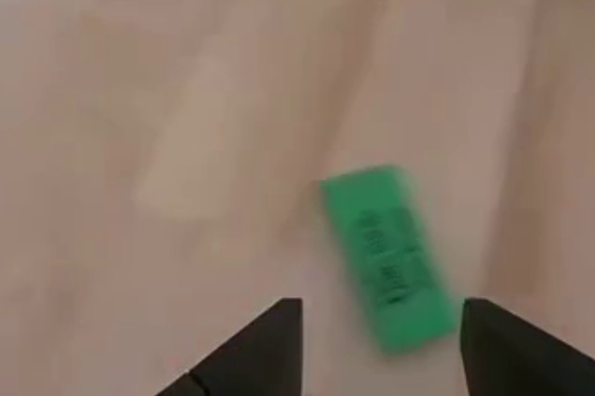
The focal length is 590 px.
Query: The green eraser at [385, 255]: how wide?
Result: It's about 2.1 centimetres across.
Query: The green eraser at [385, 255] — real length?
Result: 4.8 centimetres end to end.
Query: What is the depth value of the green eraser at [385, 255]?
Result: 14.5 centimetres from the camera.
